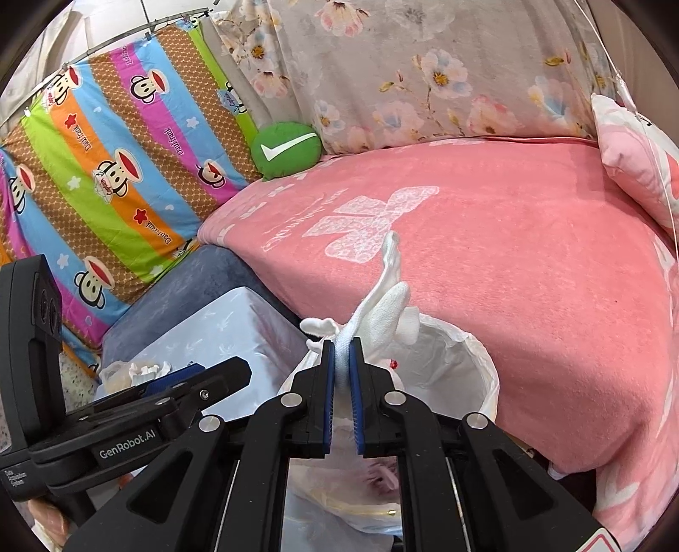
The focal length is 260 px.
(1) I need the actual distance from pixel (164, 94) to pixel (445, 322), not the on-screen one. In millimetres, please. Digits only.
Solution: 1341
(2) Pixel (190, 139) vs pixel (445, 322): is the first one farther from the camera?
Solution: Yes
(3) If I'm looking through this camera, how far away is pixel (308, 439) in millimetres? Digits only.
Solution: 65
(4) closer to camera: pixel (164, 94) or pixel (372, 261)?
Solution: pixel (372, 261)
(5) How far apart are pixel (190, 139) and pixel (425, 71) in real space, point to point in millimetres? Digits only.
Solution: 991
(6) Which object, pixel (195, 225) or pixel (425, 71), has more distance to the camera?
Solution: pixel (195, 225)
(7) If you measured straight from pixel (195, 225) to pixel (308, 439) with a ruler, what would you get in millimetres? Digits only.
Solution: 1255
